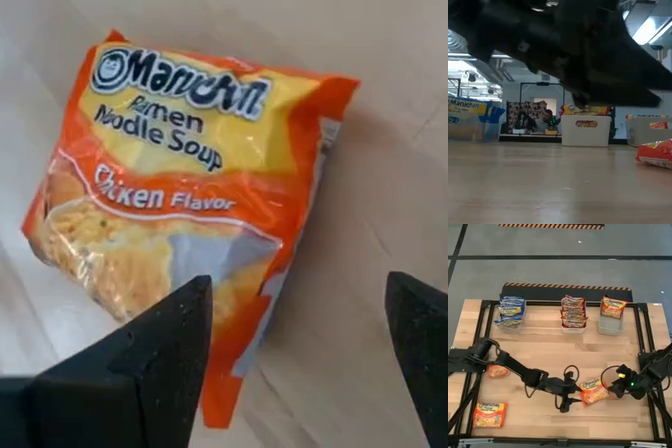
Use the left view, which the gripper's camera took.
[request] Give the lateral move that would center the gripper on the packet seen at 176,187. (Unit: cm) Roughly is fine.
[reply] 4 cm left
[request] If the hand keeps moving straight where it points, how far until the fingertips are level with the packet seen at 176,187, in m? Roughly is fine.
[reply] 0.04 m
